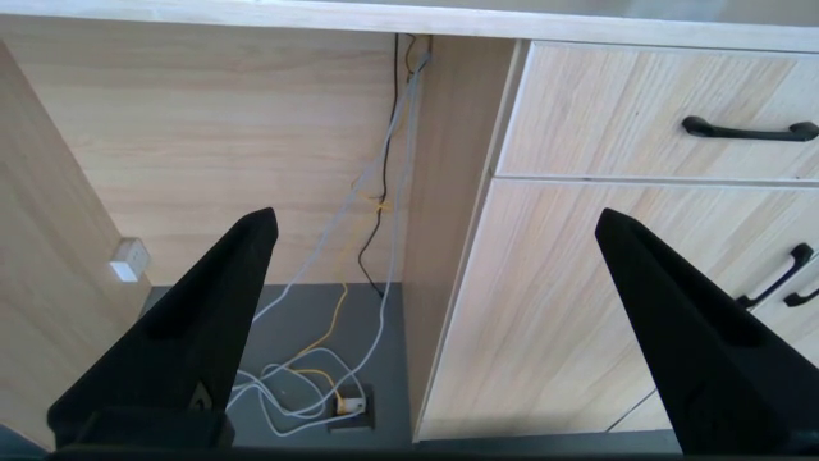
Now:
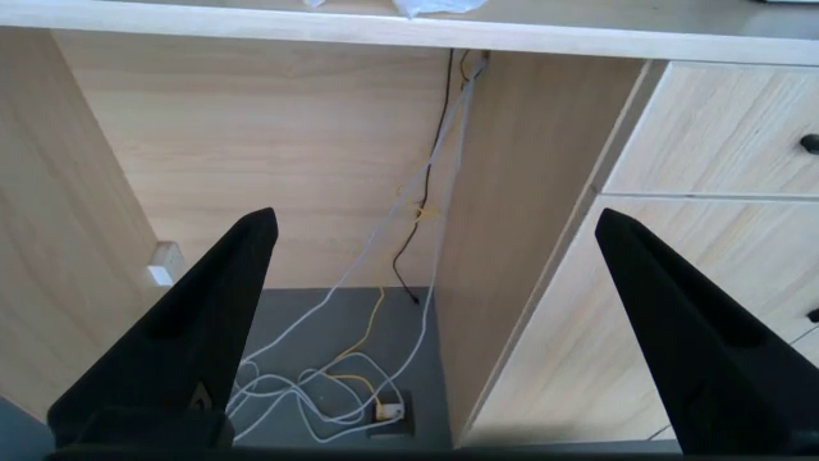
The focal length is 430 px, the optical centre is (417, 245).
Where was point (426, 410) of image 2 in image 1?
[388, 404]
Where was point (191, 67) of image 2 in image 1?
[138, 61]
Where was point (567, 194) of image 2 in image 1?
[474, 179]
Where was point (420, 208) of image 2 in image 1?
[380, 203]
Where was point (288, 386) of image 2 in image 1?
[250, 380]
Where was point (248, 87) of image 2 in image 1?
[198, 81]
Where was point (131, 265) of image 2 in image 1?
[91, 262]
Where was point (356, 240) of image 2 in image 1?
[319, 235]
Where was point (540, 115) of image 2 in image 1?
[459, 103]
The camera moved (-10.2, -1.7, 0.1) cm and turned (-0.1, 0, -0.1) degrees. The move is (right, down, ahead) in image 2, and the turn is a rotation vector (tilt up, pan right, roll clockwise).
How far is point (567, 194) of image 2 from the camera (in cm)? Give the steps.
In image 1: (474, 179)
Lens distortion: small
With the camera's turn undone = (474, 179) rotated by (0.1, 0, 0.1) degrees = (474, 178)
Parallax in x = 474 - 567 = -93 px
Pixels from centre = 474 - 417 = 57 px
Depth = (focal length · move right - pixels from centre · move ahead) / parallax = (430 · (-10.2) - 57 · 0.1) / (-93) = (-4386 - 5.7) / (-93) = -4391.7 / (-93) = 47.2 cm
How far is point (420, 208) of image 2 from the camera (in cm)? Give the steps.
In image 1: (380, 203)
Lens distortion: small
With the camera's turn undone = (380, 203) rotated by (0.1, 0, 0.1) degrees = (380, 202)
Parallax in x = 380 - 420 = -40 px
Pixels from centre = 380 - 417 = -37 px
Depth = (focal length · move right - pixels from centre · move ahead) / parallax = (430 · (-10.2) - (-37) · 0.1) / (-40) = (-4386 - (-3.7)) / (-40) = -4382.3 / (-40) = 109.6 cm
